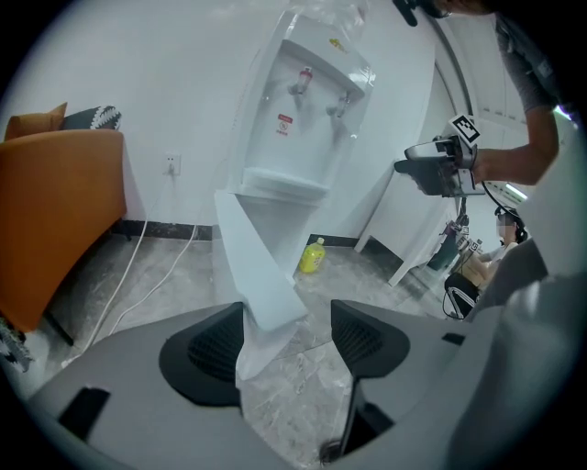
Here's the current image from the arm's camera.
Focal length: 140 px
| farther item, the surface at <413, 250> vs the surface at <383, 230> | surface at <383, 230> |
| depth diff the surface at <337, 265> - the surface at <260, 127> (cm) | 67.8 |
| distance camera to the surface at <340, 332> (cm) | 8.1 |
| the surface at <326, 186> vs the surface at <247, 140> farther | surface at <326, 186> |
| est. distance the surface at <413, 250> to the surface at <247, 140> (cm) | 109.5 |
